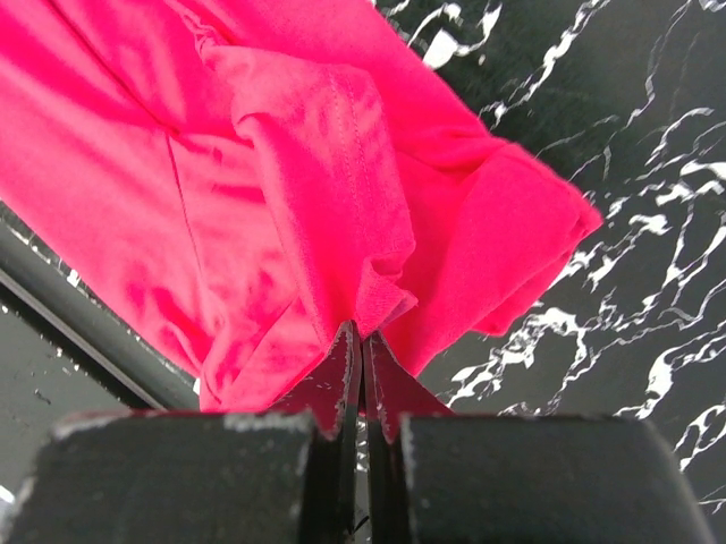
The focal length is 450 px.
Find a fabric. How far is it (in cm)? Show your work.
Position in the image: (225, 133)
Endpoints: (119, 315), (385, 22)
Size in the image = sqrt((385 - 119)**2 + (315 - 22)**2) = 396 px
Actual size ~ 22.7 cm
Distance from the camera = focal length * actual size / size in the image = 450 * 22.7 / 396 = 25.8 cm
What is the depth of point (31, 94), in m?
0.24
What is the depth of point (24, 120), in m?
0.24
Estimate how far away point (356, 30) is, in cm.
22.4
